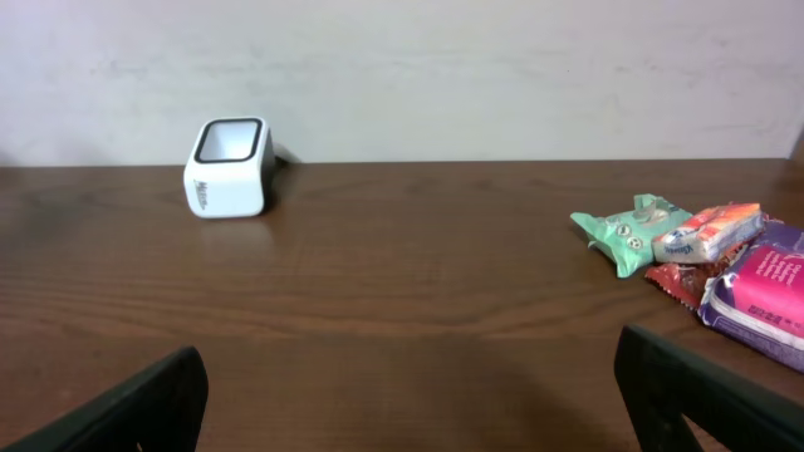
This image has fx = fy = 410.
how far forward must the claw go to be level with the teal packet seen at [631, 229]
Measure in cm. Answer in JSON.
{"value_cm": 27.5}

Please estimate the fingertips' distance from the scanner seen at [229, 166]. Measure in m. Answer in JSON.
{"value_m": 0.410}

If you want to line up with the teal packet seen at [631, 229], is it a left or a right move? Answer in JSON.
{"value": "right"}

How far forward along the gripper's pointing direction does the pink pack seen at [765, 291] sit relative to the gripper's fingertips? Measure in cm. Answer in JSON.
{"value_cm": 16.9}

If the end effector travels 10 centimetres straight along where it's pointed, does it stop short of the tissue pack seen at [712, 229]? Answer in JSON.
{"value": true}

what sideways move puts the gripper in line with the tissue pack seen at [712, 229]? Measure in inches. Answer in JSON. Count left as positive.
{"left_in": -10.1}

